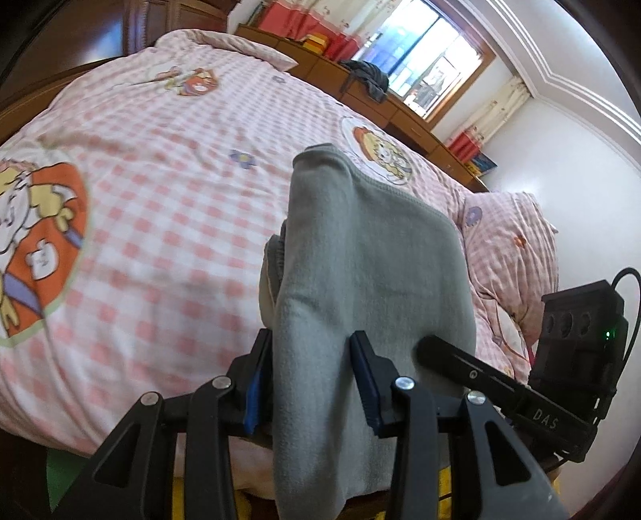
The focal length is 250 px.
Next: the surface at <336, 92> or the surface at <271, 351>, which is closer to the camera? the surface at <271, 351>
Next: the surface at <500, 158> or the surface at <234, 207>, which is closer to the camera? the surface at <234, 207>
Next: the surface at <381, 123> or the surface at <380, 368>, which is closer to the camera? the surface at <380, 368>
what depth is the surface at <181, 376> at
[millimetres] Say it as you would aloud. one hundred fifty-six millimetres
